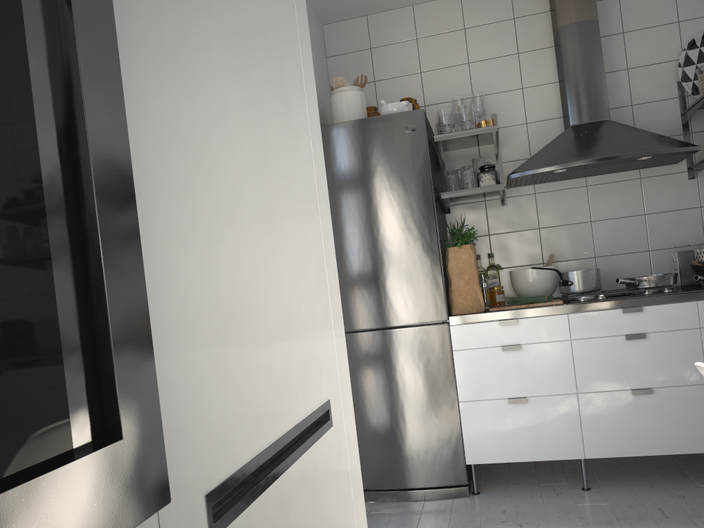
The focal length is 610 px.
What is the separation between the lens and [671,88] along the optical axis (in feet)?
10.4

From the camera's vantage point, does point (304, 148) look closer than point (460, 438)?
Yes

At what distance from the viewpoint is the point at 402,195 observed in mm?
2813

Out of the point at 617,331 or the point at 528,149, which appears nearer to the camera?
the point at 617,331

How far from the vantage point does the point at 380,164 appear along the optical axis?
283 cm

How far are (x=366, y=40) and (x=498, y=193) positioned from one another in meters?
1.18

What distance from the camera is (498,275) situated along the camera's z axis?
128 inches

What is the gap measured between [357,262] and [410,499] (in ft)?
3.71

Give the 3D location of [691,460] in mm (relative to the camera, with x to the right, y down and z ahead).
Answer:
(1641, 834, 2947)

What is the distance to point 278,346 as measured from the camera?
32.1 inches

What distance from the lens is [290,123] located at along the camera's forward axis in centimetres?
98

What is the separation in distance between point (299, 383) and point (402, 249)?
6.52 ft

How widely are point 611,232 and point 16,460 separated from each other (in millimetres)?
3309

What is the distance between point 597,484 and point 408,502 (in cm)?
87

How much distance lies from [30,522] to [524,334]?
2.56 metres

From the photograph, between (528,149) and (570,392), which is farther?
(528,149)

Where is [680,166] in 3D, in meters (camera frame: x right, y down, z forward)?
(1.71, -0.63, 3.16)

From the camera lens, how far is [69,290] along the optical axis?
43 cm

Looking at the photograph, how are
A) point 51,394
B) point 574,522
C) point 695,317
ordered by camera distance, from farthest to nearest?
point 695,317 → point 574,522 → point 51,394

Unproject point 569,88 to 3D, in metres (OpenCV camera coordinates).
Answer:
(1.10, -1.01, 3.08)

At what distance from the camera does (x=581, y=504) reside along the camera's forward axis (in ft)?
8.41

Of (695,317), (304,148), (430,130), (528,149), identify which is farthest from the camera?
(528,149)

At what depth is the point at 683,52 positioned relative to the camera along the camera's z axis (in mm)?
3124
